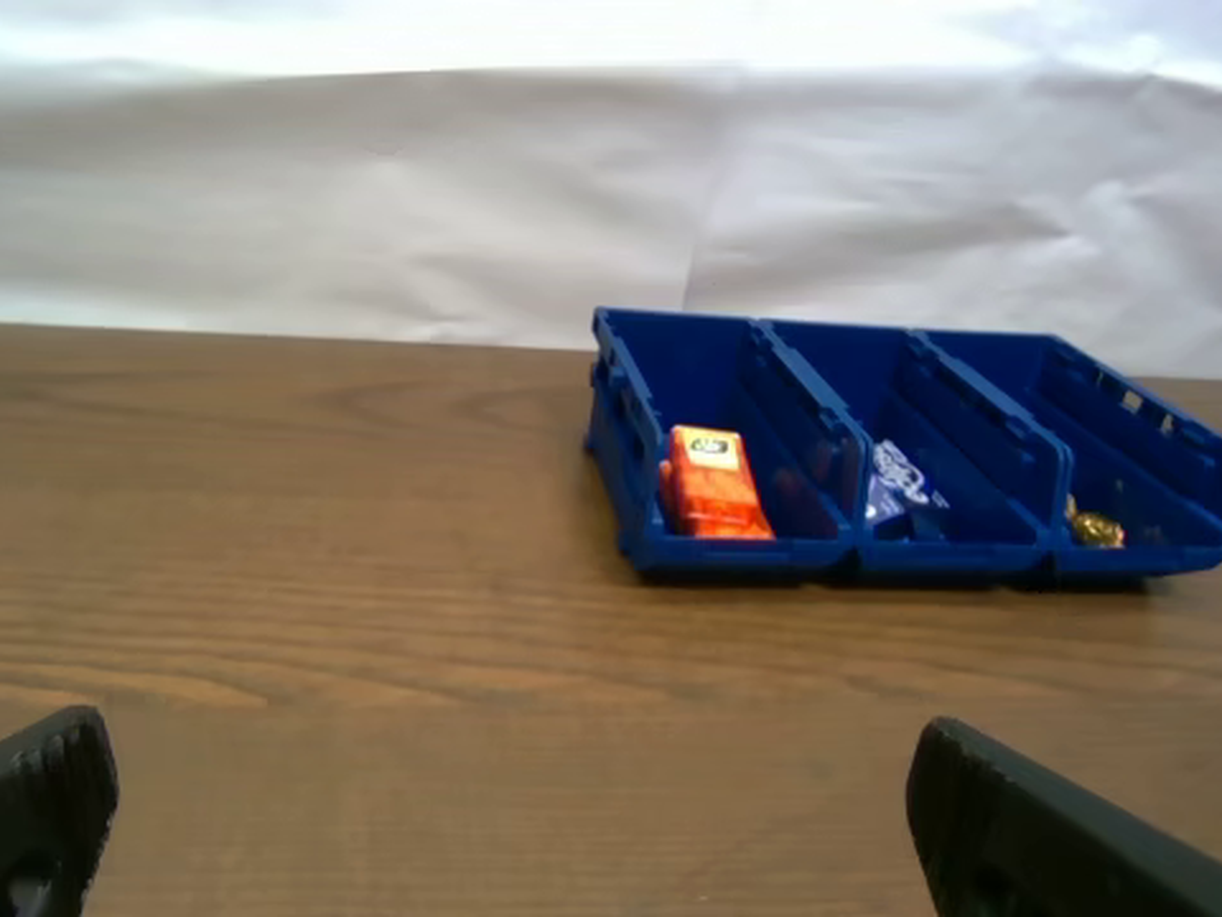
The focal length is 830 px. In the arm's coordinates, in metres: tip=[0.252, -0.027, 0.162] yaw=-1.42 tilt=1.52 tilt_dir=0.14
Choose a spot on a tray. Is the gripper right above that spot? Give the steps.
Tray: pixel (645, 419)
Where the gripper would land: below the picture
Error right in the picture ~ 0.063 m
Error up in the picture ~ 0.288 m
Picture right, in the arm's axes = (cos(yaw), sin(yaw)) = (cos(-1.42), sin(-1.42)) = (0.150, -0.989)
Picture up, in the arm's axes = (-sin(yaw), cos(yaw)) = (0.989, 0.150)
Move = error right * picture right + error up * picture up = 0.063 * (0.150, -0.989) + 0.288 * (0.989, 0.150) = (0.294, -0.019) m
Target = tip + move = (0.252, -0.027) + (0.294, -0.019) = (0.546, -0.046) m
Distance to move = sqrt(0.294**2 + (-0.019)**2) = 0.295 m
Lined up (within 0.02 m)? 0.295 >= 0.02, so no
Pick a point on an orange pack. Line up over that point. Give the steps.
Orange pack: pixel (719, 480)
Where the gripper would land: below the picture
Error right in the picture ~ 0.104 m
Error up in the picture ~ 0.283 m
Picture right, in the arm's axes = (cos(yaw), sin(yaw)) = (cos(-1.42), sin(-1.42)) = (0.150, -0.989)
Picture up, in the arm's axes = (-sin(yaw), cos(yaw)) = (0.989, 0.150)
Move = error right * picture right + error up * picture up = 0.104 * (0.150, -0.989) + 0.283 * (0.989, 0.150) = (0.295, -0.060) m
Target = tip + move = (0.252, -0.027) + (0.295, -0.060) = (0.547, -0.087) m
Distance to move = sqrt(0.295**2 + (-0.060)**2) = 0.301 m
Lined up before the move (within 0.02 m)? 0.301 >= 0.02, so no
